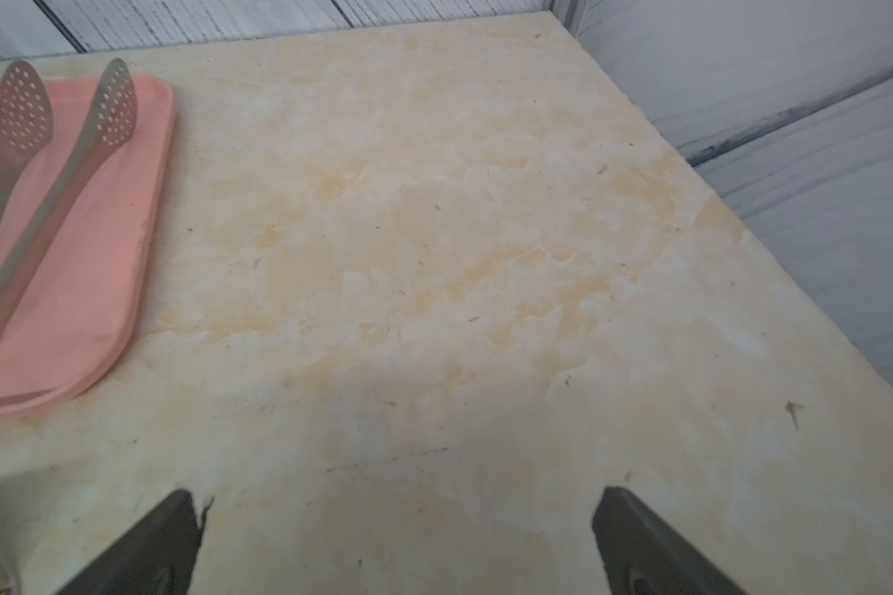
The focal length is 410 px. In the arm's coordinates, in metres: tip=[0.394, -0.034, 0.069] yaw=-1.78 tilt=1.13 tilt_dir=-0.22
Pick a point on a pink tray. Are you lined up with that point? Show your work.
Pink tray: at (90, 358)
Spot straight below the gripper: (399, 533)
Error right in the image ≈ -0.131 m
Error up in the image ≈ 0.056 m
Image right, in the arm's axes = (cos(yaw), sin(yaw)) = (cos(-1.78), sin(-1.78)) = (-0.208, -0.978)
Image up, in the arm's axes = (-sin(yaw), cos(yaw)) = (0.978, -0.208)
Move = error right * image right + error up * image up = -0.131 * (-0.208, -0.978) + 0.056 * (0.978, -0.208) = (0.082, 0.116) m
New position = tip + move = (0.394, -0.034) + (0.082, 0.116) = (0.476, 0.082) m
Length of the move = sqrt(0.082^2 + 0.116^2) = 0.142 m
Lined up (within 0.02 m)? 0.142 >= 0.02, so no
